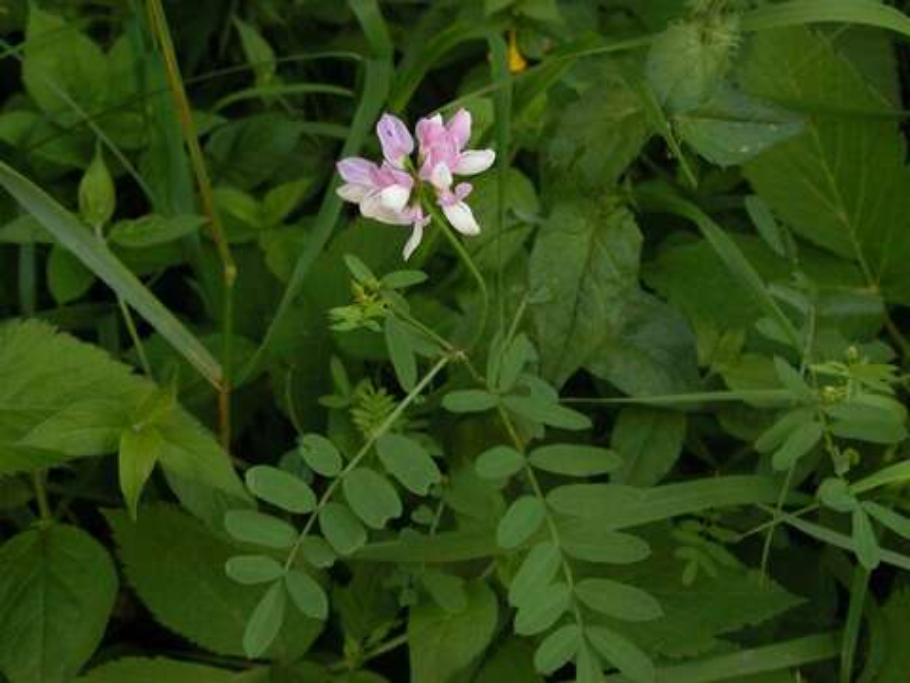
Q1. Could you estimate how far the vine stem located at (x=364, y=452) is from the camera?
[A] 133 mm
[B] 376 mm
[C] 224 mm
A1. B

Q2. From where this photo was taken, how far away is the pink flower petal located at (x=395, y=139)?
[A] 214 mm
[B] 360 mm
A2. B

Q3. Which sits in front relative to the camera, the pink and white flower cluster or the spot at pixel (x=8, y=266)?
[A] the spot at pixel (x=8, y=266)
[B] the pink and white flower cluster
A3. B

